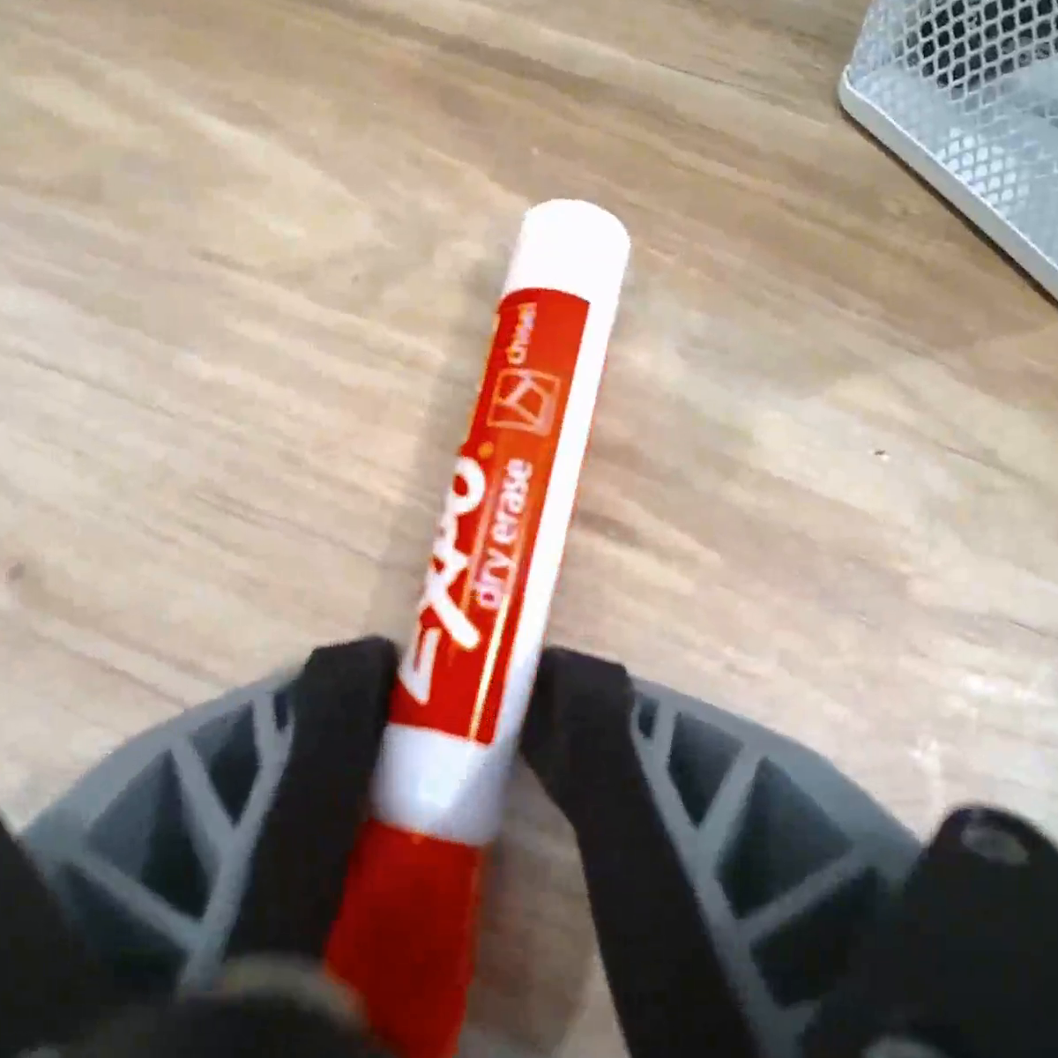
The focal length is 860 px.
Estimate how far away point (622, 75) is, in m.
0.169
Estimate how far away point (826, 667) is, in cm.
12.2
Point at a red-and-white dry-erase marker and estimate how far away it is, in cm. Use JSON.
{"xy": [398, 949], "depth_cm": 9.7}
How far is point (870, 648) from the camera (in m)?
0.124
